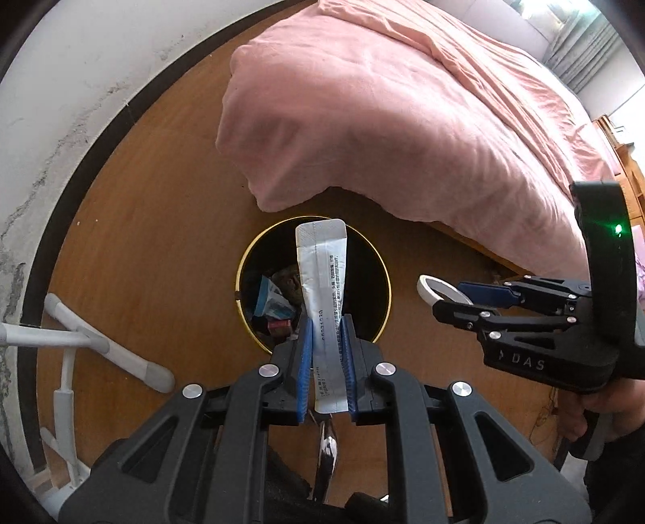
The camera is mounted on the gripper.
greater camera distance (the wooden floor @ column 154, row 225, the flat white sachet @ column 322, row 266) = The wooden floor.
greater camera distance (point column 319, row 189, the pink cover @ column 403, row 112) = Point column 319, row 189.
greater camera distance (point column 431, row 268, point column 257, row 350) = Point column 431, row 268.
